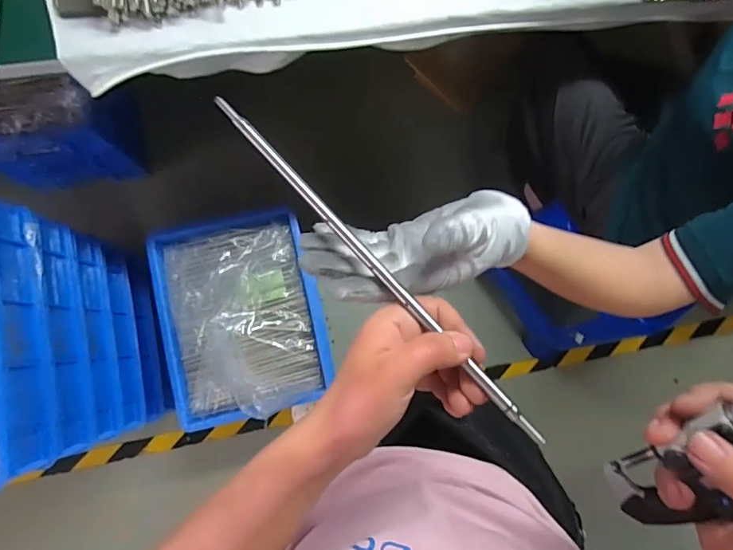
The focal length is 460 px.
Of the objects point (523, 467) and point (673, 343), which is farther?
point (673, 343)

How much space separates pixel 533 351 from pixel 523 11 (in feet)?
2.919

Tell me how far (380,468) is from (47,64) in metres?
0.578

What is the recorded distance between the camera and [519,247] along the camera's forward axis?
330 millimetres

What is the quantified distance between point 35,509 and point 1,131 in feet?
3.026

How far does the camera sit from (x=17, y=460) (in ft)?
2.058

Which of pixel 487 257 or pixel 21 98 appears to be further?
pixel 21 98

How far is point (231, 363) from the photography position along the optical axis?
2.984 ft

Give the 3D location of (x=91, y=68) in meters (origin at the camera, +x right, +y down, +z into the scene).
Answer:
(-0.316, -0.237, 0.544)

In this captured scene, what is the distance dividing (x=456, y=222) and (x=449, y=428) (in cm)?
23.3

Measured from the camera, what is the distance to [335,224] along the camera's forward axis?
0.276 m

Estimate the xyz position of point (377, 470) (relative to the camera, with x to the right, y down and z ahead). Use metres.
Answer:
(0.010, 0.163, 0.383)

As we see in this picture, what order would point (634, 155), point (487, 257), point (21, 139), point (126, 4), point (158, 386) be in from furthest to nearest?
1. point (158, 386)
2. point (21, 139)
3. point (634, 155)
4. point (126, 4)
5. point (487, 257)

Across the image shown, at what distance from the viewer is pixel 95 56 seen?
54.1cm

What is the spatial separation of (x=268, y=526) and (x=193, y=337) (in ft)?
2.324

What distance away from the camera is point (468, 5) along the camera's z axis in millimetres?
565

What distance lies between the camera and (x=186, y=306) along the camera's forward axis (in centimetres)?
94.5

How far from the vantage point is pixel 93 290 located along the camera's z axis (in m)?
0.923

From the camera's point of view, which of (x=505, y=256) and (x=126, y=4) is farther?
(x=126, y=4)

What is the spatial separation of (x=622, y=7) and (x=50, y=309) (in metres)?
0.952

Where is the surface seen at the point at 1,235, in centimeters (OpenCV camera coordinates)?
(-51.6, -5.6, 67.5)

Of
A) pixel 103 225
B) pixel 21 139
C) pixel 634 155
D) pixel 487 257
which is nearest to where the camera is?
pixel 487 257

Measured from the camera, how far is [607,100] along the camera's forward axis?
2.280ft
